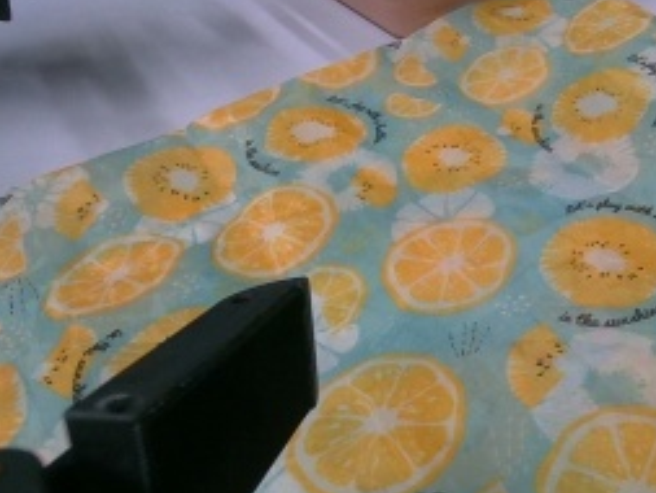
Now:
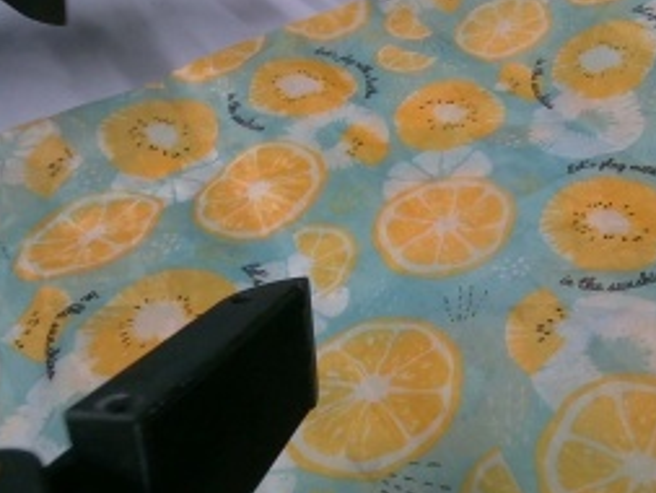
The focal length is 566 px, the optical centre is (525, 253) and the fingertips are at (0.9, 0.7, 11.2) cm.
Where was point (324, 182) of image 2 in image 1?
[335, 224]
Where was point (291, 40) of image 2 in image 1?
[305, 89]
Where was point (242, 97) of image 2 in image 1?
[258, 143]
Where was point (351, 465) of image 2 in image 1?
out of view
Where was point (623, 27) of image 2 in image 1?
[618, 75]
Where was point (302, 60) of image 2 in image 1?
[315, 108]
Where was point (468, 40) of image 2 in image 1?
[471, 87]
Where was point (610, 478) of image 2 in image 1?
out of view
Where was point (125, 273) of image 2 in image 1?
[148, 312]
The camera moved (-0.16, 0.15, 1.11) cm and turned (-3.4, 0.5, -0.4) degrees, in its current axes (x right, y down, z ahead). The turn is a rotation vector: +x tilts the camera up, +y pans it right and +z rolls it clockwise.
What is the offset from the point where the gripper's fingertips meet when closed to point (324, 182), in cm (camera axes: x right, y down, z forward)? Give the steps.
In image 1: (335, 224)
Lens distortion: small
With the camera's turn undone = (335, 224) rotated by (3.4, -0.5, 0.4) degrees = (329, 189)
Shift in y = 189 - 182 = 7 px, too small to triangulate
Depth by eye ≈ 22.4 cm
Right of the camera = (x - centre x) × depth / focal length = (324 - 525) × 22.4 / 566 = -8.0 cm
Down from the camera = (y - centre y) × depth / focal length = (182 - 253) × 22.4 / 566 = -2.8 cm
Offset = (right, down, depth) - fingertips = (-8.0, -2.8, 22.4) - (0.9, 0.7, 11.2) = (-8.9, -3.5, 11.2) cm
Is that point where the fingertips would close? no
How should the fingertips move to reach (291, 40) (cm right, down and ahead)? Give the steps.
In image 1: (305, 89)
Lens distortion: small, but there's too little parallax to triangulate reliably
Depth by eye ≈ 28.2 cm
Right of the camera = (x - centre x) × depth / focal length = (291 - 525) × 28.2 / 566 = -11.7 cm
Down from the camera = (y - centre y) × depth / focal length = (40 - 253) × 28.2 / 566 = -10.6 cm
Offset = (right, down, depth) - fingertips = (-11.7, -10.6, 28.2) - (0.9, 0.7, 11.2) = (-12.6, -11.3, 17.0) cm
Is that point where the fingertips would close? no
